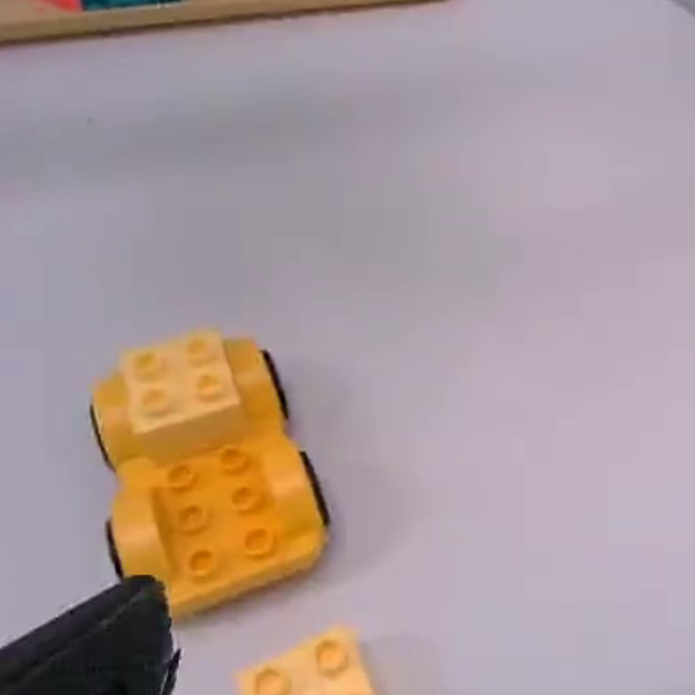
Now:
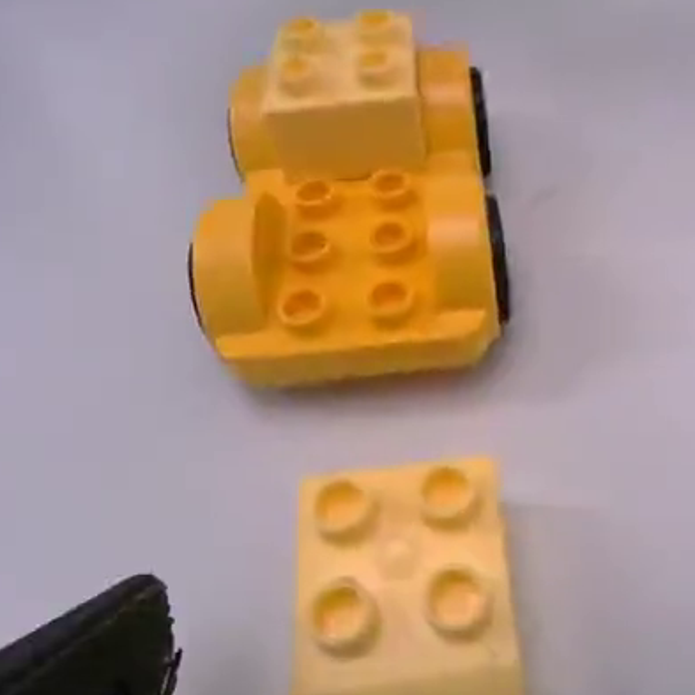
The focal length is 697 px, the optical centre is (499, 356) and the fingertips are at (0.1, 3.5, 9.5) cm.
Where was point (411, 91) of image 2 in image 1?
[236, 397]
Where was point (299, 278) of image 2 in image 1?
[190, 541]
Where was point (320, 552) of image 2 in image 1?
out of view
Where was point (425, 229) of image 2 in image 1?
[269, 488]
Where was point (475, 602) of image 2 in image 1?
out of view
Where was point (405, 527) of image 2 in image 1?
[311, 682]
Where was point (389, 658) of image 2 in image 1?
out of view
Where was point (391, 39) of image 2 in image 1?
[211, 359]
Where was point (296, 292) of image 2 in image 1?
[195, 553]
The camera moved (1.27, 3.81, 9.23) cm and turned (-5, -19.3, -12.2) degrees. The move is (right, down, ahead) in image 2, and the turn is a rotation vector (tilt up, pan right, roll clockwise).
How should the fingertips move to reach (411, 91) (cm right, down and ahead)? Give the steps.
Same point in image 1: (236, 397)
Lens distortion: small
Corrected for the turn = (236, 397) rotated by (5, 19.3, 12.2) degrees = (484, 306)
Shift in y = 306 - 91 = 215 px
Pixels from centre = 306 - 356 = -50 px
Depth = (focal length · move down - pixels from centre · move ahead) / shift = (697 · 3.81 - (-50) · 9.23) / 215 = (2655.57 - (-461.5)) / 215 = 3117.07 / 215 = 14.5 cm
Right of the camera = (x - centre x) · depth / focal length = (411 - 499) · 14.5 / 697 = -1.8 cm
Down from the camera = (y - centre y) · depth / focal length = (91 - 356) · 14.5 / 697 = -5.5 cm
From the fingertips = (right, down, depth) - fingertips = (-1.8, -5.5, 14.5) - (0.1, 3.5, 9.5) = (-1.9, -9.0, 5.0) cm
Would closing now pinch that exact spot? no
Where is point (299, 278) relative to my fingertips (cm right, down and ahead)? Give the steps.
Same point in image 1: (190, 541)
Lens distortion: small
Corrected for the turn = (190, 541) rotated by (5, 19.3, 12.2) degrees = (422, 425)
Shift in y = 425 - 278 = 147 px
Pixels from centre = 425 - 356 = 69 px
Depth = (focal length · move down - pixels from centre · move ahead) / shift = (697 · 3.81 - 69 · 9.23) / 147 = (2655.57 - 636.87) / 147 = 2018.7 / 147 = 13.7 cm
Right of the camera = (x - centre x) · depth / focal length = (299 - 499) · 13.7 / 697 = -3.9 cm
Down from the camera = (y - centre y) · depth / focal length = (278 - 356) · 13.7 / 697 = -1.5 cm
From the fingertips = (right, down, depth) - fingertips = (-3.9, -1.5, 13.7) - (0.1, 3.5, 9.5) = (-4.0, -5.0, 4.2) cm
Would closing now pinch that exact spot? no
